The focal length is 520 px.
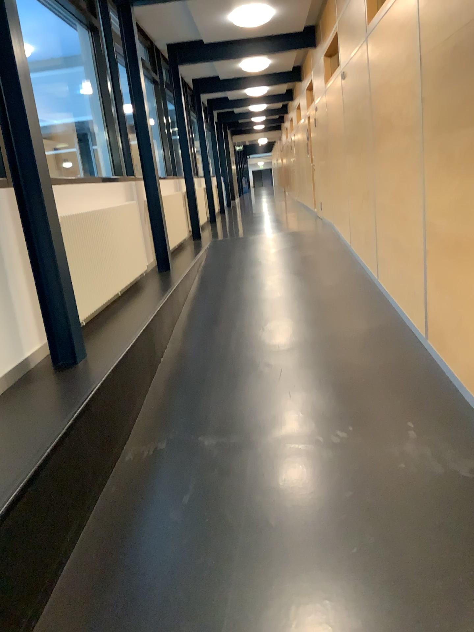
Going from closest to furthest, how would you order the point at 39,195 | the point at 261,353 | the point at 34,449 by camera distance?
the point at 34,449
the point at 39,195
the point at 261,353

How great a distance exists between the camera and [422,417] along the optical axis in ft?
9.80

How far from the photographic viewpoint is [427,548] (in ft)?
6.56

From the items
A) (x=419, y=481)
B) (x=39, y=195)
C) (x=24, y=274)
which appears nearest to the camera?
(x=419, y=481)

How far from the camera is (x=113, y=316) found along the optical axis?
418cm

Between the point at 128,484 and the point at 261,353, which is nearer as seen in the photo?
the point at 128,484

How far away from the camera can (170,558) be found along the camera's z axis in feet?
6.90

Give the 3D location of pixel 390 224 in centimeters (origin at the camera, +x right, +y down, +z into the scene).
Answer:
(132, -72, 451)

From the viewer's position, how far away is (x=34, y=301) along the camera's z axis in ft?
10.3

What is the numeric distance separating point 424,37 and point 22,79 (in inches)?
91.9

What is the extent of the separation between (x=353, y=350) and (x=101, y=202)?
101 inches

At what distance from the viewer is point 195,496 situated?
98.7 inches

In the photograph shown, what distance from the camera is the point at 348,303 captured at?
4930mm

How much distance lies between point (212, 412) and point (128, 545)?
4.00 ft

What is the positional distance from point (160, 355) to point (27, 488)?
2222mm

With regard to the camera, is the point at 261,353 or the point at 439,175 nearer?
the point at 439,175

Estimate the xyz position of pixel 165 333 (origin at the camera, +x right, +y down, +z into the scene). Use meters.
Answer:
(-0.59, 0.20, 4.39)

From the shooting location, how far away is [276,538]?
2.14 metres

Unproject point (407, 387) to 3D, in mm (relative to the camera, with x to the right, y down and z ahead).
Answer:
(1094, 501, 3348)

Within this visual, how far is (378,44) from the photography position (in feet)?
13.9

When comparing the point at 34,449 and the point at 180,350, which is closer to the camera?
the point at 34,449

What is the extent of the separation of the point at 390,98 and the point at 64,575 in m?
3.83

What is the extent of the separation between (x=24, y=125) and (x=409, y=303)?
3045 mm
